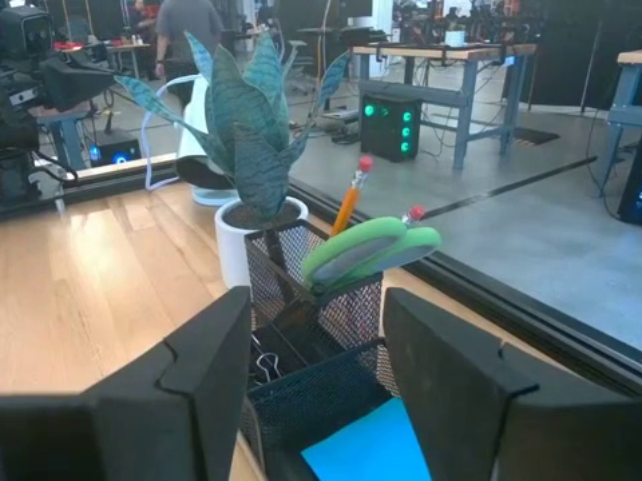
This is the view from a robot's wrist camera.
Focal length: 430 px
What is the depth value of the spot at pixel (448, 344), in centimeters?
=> 7.8cm.
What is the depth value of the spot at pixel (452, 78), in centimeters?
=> 360.8cm.
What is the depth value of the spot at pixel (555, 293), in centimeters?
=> 195.6cm.
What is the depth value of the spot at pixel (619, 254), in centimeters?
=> 224.4cm.
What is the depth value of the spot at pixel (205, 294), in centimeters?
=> 43.0cm.
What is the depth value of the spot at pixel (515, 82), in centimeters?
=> 351.3cm.
